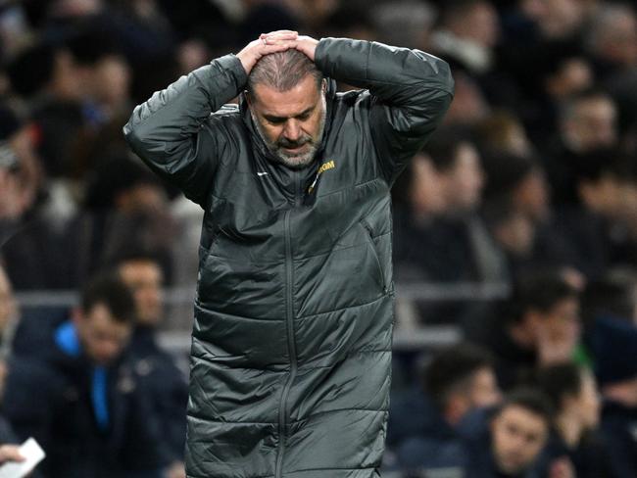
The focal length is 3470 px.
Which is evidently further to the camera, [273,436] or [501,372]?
[501,372]

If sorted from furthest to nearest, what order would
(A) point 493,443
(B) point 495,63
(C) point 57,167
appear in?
(B) point 495,63 > (C) point 57,167 > (A) point 493,443

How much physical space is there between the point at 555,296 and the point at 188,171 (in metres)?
8.35

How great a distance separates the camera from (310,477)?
10.6 metres

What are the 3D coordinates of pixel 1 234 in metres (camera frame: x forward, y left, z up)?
(16.87, 1.54, 0.02)

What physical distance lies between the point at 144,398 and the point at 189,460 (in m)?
5.41

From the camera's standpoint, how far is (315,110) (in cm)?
1054

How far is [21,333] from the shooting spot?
1631 cm

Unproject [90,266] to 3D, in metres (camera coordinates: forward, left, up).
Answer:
(17.16, 1.13, -0.14)

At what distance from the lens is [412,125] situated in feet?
34.9

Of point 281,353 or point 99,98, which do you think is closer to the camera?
point 281,353

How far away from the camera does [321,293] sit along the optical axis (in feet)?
35.0

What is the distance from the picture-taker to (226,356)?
10.9 meters

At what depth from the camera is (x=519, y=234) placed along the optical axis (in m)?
20.0

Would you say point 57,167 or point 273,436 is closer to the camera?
point 273,436

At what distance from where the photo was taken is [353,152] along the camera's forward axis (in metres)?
10.8

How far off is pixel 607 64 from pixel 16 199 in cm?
1252

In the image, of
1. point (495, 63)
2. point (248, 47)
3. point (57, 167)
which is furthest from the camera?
point (495, 63)

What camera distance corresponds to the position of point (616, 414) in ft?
60.6

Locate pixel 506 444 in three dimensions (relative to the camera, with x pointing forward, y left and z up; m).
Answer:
(16.08, -0.87, -0.95)

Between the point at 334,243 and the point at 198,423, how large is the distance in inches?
29.5

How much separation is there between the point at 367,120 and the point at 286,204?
399mm

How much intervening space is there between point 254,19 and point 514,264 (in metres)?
6.32
